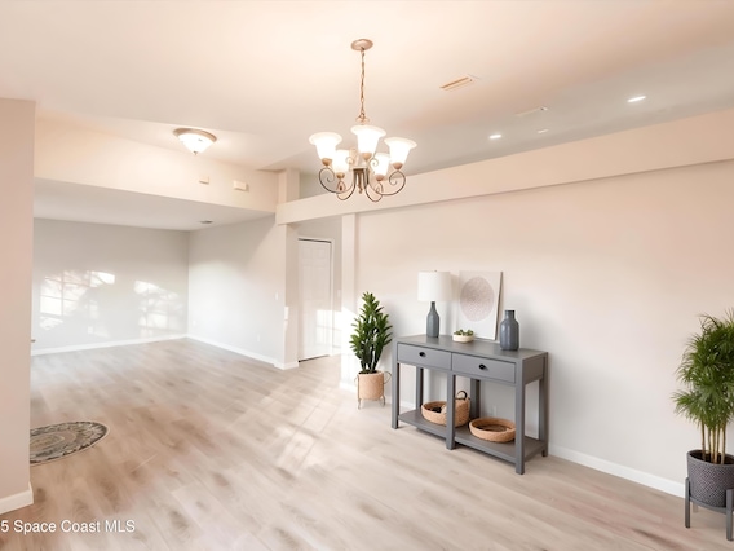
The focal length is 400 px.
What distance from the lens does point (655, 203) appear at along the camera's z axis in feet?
9.23

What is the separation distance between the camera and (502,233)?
366cm

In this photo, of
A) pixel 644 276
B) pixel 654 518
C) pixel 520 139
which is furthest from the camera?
pixel 520 139

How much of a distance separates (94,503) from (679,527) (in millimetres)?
3638

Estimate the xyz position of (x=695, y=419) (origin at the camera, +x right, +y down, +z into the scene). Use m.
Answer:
(2.00, 0.88, 2.39)

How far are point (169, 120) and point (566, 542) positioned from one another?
417 centimetres

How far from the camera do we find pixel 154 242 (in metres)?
8.46

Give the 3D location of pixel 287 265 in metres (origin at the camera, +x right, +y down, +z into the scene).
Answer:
(-1.22, -0.15, 6.24)

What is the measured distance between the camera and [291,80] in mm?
2853

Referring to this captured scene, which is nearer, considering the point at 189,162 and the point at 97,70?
the point at 97,70

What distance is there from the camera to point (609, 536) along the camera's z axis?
2263mm

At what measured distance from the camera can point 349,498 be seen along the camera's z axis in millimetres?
2681

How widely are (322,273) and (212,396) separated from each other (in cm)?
283

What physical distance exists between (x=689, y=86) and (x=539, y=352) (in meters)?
2.49

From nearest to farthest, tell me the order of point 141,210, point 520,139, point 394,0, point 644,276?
point 394,0 < point 644,276 < point 520,139 < point 141,210

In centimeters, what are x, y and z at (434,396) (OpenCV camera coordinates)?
(72, 127, 420)

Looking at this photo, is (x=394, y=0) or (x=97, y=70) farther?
(x=97, y=70)

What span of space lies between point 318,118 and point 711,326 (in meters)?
3.33

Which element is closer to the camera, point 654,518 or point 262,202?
point 654,518

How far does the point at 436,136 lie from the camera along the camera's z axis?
4320 millimetres

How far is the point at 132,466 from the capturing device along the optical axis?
3.17m

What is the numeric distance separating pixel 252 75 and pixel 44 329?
696 centimetres

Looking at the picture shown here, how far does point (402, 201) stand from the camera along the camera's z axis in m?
4.38
